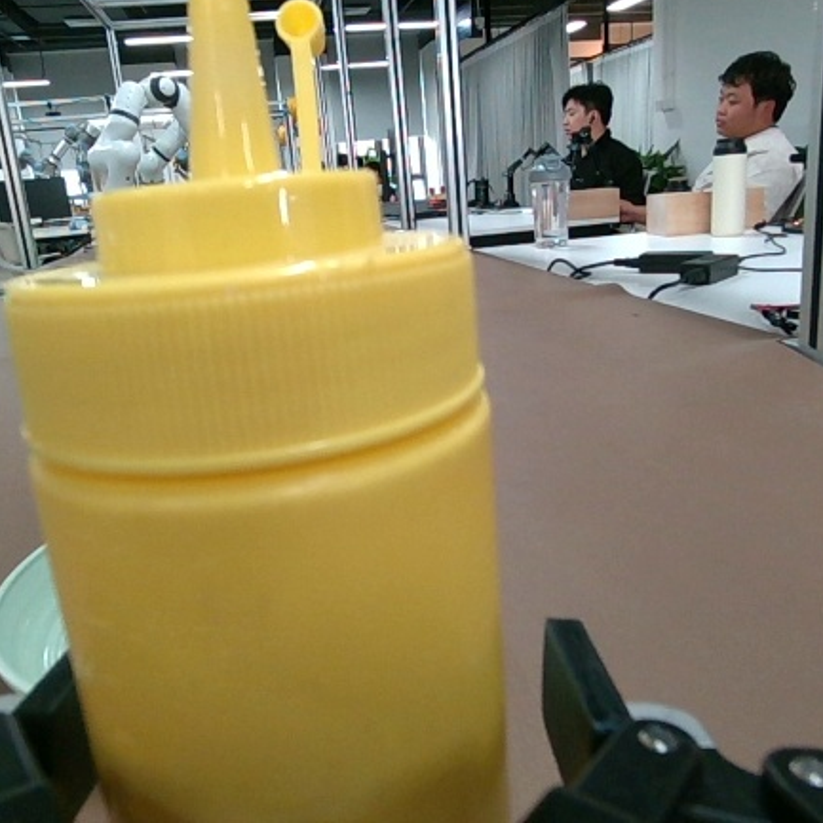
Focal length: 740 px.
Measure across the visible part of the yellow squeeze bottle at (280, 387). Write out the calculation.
Real size ≈ 5.6 cm
Endpoints: (26, 418), (478, 363)
Size in the image = √((478 - 26)² + (418 - 363)²) = 455 px
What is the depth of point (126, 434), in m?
0.08
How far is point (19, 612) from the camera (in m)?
0.29
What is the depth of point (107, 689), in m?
0.09
